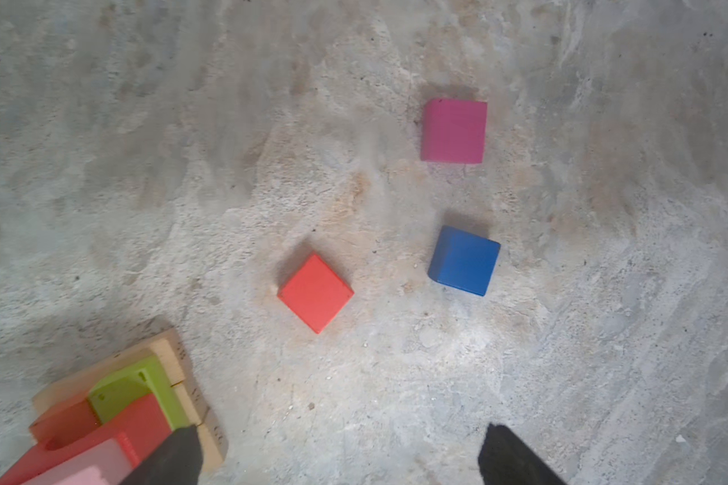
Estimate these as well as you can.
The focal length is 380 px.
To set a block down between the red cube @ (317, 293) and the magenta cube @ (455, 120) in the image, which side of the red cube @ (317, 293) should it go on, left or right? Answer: right
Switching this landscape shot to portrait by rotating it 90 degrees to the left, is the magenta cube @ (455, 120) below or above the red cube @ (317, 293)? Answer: above
